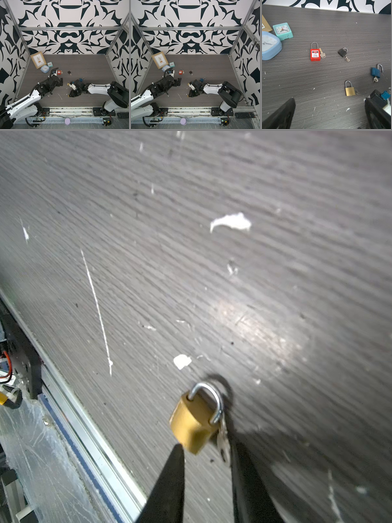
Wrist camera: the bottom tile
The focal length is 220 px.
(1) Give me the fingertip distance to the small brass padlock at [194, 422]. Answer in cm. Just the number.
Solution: 1.5
